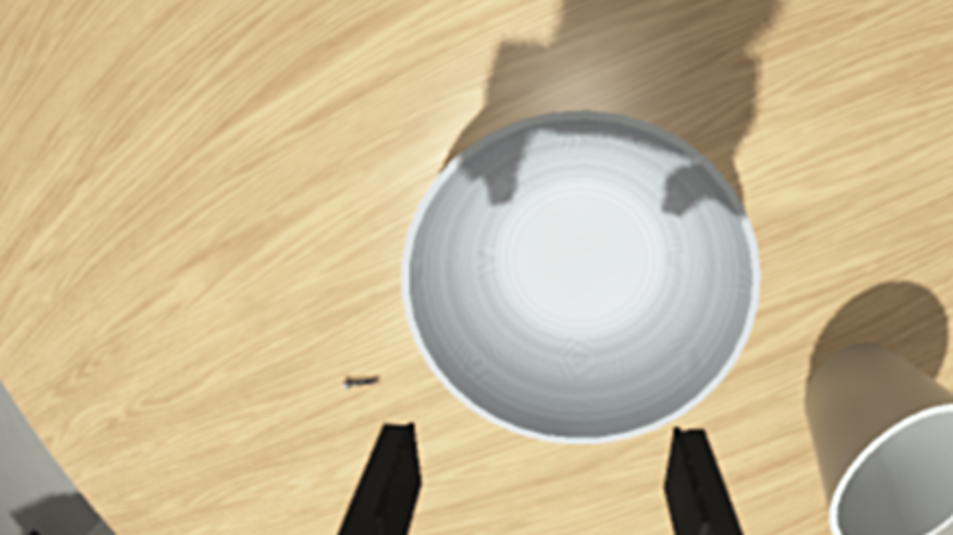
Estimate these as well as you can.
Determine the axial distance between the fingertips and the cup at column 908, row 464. 89 millimetres forward.
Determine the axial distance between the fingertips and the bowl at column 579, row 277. 130 millimetres forward.
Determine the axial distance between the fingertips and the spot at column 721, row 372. 88 millimetres forward.
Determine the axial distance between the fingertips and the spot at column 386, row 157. 137 millimetres forward.
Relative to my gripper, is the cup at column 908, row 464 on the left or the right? Easy: right.
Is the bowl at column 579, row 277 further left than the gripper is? No
